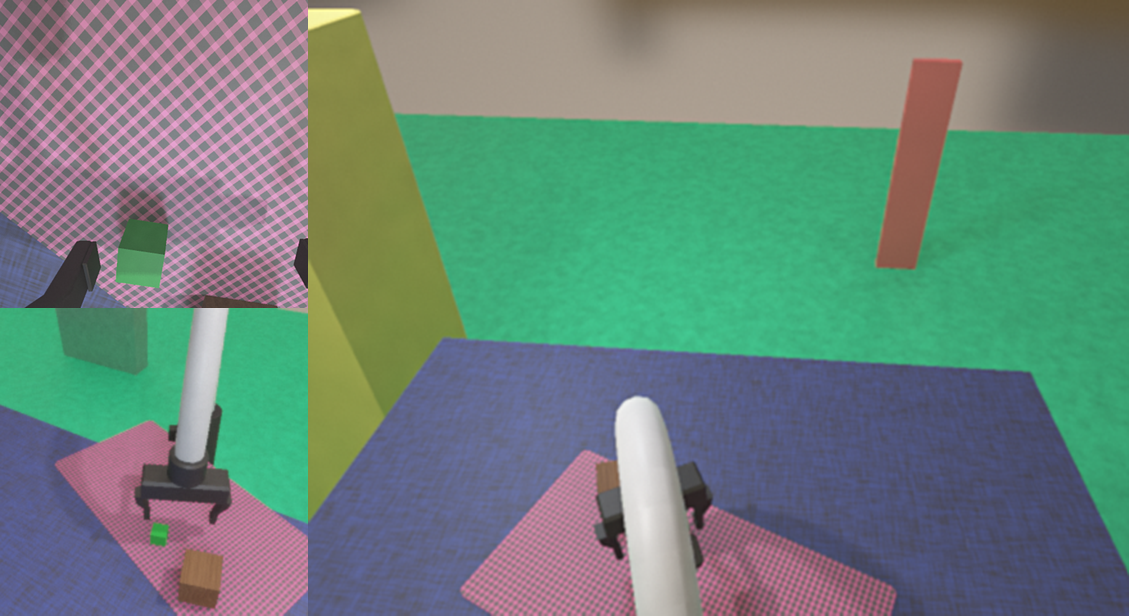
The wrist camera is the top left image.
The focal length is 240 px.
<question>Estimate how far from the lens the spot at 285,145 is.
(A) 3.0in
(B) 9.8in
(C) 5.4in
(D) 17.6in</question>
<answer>C</answer>
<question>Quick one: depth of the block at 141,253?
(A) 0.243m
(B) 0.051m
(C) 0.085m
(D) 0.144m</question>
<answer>D</answer>
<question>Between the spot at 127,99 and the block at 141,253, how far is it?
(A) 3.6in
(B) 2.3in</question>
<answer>A</answer>
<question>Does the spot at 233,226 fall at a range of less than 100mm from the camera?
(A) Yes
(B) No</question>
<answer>B</answer>
